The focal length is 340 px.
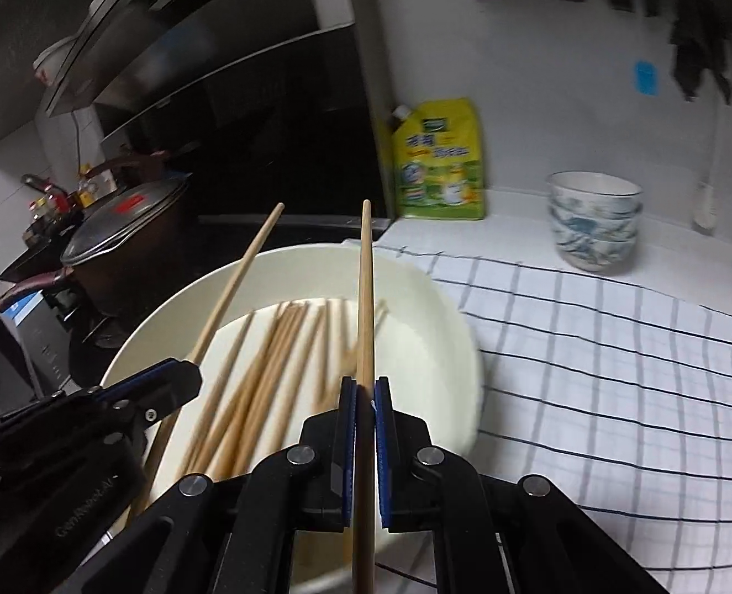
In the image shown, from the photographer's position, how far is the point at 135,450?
8.1cm

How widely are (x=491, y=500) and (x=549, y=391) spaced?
8.36 inches

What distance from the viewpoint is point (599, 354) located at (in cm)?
25.3

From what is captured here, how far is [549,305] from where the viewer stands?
30.3cm

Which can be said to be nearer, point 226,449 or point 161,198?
point 226,449

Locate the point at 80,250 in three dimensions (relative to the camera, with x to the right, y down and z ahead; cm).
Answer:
(-30.6, -5.4, 26.6)

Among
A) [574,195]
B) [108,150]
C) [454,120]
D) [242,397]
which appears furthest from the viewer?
[108,150]

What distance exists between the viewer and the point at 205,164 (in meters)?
0.586

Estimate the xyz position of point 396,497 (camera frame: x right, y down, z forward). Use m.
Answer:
(0.007, 0.045, 0.067)

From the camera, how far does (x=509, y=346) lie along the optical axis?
0.282 m

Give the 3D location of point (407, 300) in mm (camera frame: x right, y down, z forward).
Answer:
(34, 3, 275)

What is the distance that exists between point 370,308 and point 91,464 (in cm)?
12.8

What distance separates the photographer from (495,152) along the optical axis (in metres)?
0.425

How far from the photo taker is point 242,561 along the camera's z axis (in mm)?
43

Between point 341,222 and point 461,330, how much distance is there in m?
0.362

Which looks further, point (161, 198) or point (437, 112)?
point (437, 112)

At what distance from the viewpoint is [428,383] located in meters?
0.241

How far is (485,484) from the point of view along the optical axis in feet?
0.228

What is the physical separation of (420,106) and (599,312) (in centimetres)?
36.0

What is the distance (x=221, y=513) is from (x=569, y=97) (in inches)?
19.79

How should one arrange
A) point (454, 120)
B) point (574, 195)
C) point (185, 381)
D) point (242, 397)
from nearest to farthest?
point (185, 381)
point (242, 397)
point (574, 195)
point (454, 120)

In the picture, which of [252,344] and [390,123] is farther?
[390,123]

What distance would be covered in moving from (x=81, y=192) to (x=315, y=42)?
102.4 centimetres
